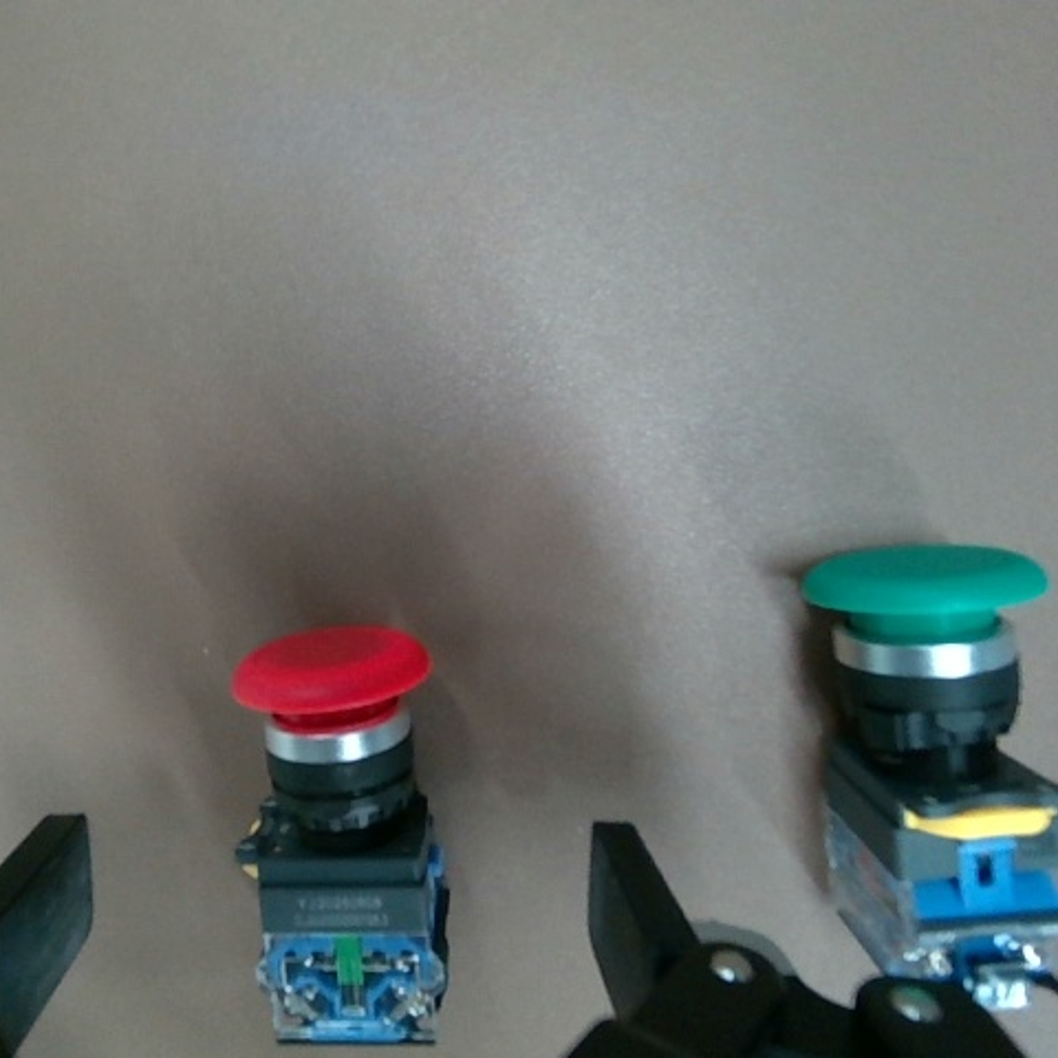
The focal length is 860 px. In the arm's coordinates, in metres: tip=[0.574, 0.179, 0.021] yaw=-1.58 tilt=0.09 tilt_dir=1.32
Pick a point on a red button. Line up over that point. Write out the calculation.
Red button: at (333, 825)
Spot straight below the gripper: (348, 843)
Error right in the image ≈ -0.002 m
Error up in the image ≈ 0.005 m
Image right, in the arm's axes = (cos(yaw), sin(yaw)) = (cos(-1.58), sin(-1.58)) = (-0.009, -1.000)
Image up, in the arm's axes = (-sin(yaw), cos(yaw)) = (1.000, -0.009)
Move = error right × image right + error up × image up = -0.002 × (-0.009, -1.000) + 0.005 × (1.000, -0.009) = (0.005, 0.002) m
Goal = tip + move = (0.574, 0.179) + (0.005, 0.002) = (0.579, 0.181) m
Length of the move = √(0.005² + 0.002²) = 0.005 m
Already lined up (within 0.02 m)? 0.005 < 0.02, so yes
